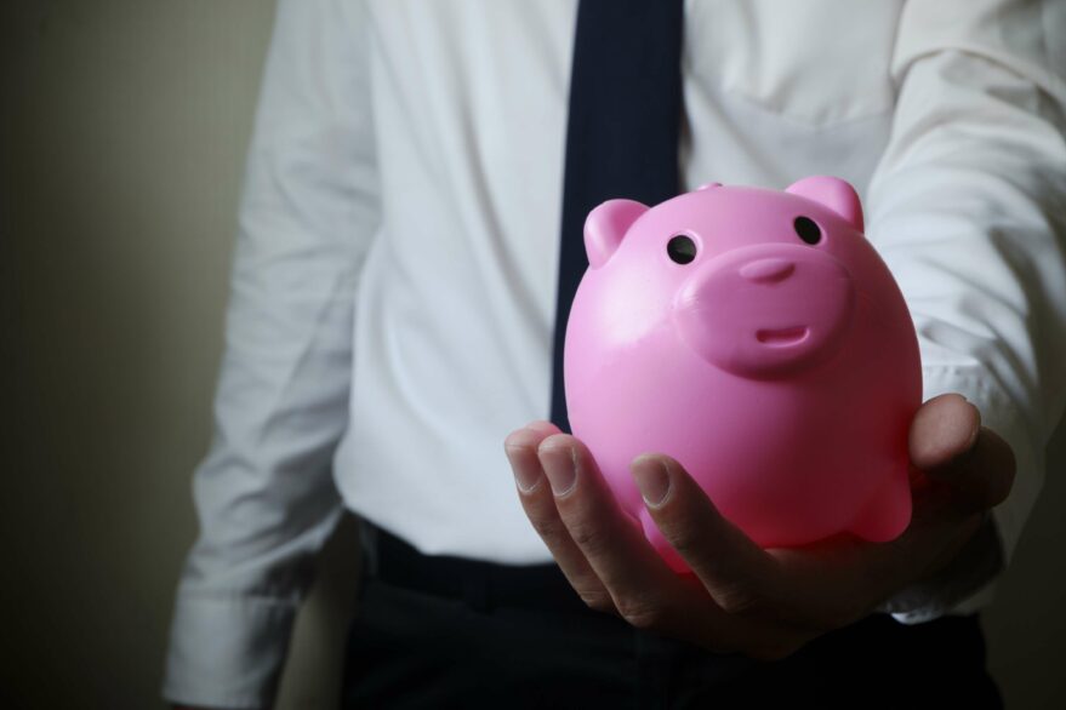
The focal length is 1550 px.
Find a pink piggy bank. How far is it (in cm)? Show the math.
Pixel: (746, 358)
Edges: (605, 201), (902, 530)
Size in the image = √((902 − 605)² + (530 − 201)²) = 443 px
Real size ≈ 12.0 cm
Distance from the camera = focal length × real size ÷ size in the image = 1550 × 12.0 ÷ 443 = 42.0 cm
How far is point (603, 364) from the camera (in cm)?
42.3
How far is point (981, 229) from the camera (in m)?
0.55
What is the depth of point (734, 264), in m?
0.41
